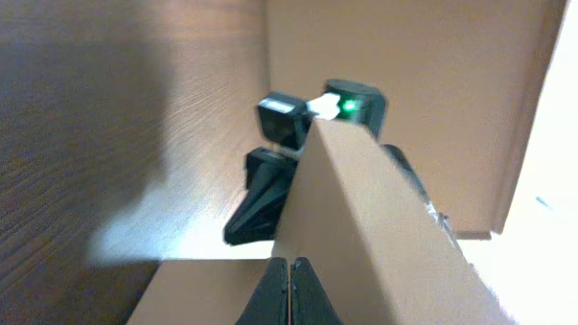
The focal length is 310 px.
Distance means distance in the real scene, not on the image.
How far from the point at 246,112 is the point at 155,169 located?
339mm

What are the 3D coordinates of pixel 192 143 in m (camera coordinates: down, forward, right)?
(-0.022, 0.351, -0.109)

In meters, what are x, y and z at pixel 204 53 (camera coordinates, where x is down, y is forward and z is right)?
(-0.135, 0.386, -0.104)

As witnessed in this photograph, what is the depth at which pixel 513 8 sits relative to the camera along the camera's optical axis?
795 mm

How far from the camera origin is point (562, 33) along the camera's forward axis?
31.56 inches

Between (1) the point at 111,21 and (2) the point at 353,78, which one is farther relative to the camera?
(2) the point at 353,78

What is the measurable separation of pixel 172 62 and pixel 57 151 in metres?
0.160

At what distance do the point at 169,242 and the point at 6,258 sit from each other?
0.157 metres

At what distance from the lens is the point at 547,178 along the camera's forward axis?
1.806 metres

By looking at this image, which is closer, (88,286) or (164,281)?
(88,286)

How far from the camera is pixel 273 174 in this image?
27.9 cm

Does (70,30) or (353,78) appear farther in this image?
(353,78)

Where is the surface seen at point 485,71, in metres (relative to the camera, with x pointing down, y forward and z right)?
(-0.255, 0.854, 0.549)

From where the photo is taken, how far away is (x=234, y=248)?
515 millimetres

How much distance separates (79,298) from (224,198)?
0.284 m

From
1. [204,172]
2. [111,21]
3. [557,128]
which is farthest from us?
[557,128]

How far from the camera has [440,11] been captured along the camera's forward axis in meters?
0.809

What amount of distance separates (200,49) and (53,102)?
0.231 metres

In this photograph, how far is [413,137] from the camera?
3.068 ft

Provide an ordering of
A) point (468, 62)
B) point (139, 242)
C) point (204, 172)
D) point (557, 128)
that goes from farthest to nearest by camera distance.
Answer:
point (557, 128), point (468, 62), point (204, 172), point (139, 242)

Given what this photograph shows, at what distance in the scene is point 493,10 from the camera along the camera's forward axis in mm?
800

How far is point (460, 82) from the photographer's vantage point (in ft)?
2.852

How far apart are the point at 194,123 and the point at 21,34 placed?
0.206m
